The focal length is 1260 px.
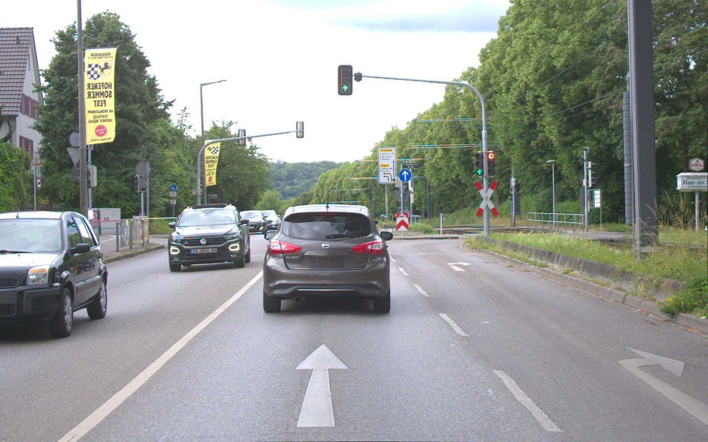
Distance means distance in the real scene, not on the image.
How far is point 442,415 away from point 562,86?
62.6 meters

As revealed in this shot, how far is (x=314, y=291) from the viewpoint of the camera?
1662cm

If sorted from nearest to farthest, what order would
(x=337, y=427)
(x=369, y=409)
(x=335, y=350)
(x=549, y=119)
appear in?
(x=337, y=427) < (x=369, y=409) < (x=335, y=350) < (x=549, y=119)

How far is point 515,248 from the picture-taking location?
117 feet

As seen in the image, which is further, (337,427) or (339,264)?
(339,264)

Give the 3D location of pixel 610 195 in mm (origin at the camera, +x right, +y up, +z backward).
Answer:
(14050, 1156, -68600)

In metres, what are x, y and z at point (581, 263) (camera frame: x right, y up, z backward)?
(4.74, -0.97, -26.01)

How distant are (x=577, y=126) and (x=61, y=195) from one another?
2936cm

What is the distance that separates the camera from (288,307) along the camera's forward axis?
56.2 ft

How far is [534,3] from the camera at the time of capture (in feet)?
245

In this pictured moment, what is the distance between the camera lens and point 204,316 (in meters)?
17.1

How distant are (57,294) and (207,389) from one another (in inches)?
207

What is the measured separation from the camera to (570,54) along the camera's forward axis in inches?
2724

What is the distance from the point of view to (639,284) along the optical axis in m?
20.8

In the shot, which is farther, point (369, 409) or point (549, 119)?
point (549, 119)

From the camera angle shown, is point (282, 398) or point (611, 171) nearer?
point (282, 398)

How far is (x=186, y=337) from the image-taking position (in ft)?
47.3

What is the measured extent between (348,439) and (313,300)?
28.5 ft

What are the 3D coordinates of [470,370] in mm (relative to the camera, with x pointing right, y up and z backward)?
(1087, -1399, -11567)

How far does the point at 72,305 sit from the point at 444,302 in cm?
639

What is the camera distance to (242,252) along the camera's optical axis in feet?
99.4

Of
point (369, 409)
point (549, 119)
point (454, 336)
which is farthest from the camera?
point (549, 119)

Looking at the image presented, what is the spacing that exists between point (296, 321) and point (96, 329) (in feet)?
8.45
